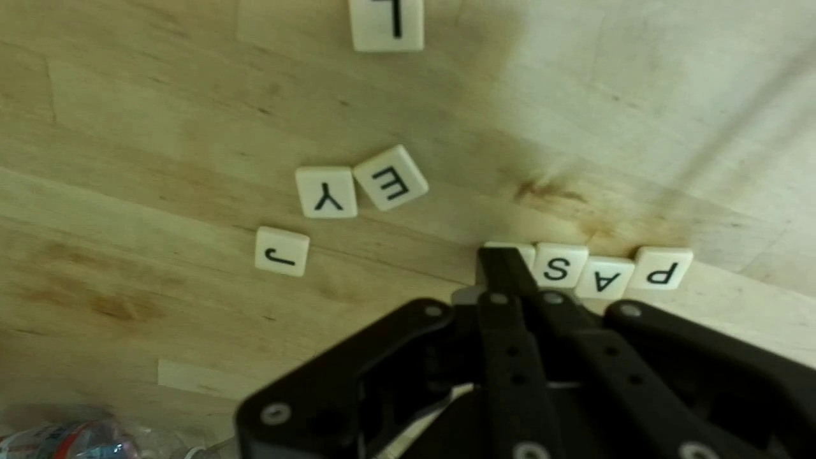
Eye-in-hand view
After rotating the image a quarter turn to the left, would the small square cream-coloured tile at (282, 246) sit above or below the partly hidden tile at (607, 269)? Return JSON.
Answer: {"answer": "below"}
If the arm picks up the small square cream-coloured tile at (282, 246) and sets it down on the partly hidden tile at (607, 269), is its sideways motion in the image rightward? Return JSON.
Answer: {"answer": "yes"}
